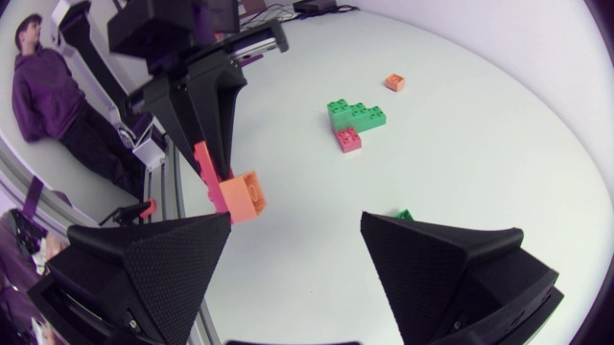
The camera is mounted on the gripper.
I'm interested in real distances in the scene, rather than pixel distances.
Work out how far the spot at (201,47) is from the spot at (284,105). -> Best guess: 0.339 m.
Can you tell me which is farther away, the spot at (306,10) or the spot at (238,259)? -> Farther: the spot at (306,10)
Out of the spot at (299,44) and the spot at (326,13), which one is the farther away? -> Probably the spot at (326,13).
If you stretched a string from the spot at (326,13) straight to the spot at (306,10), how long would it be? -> That's roughly 0.124 m.
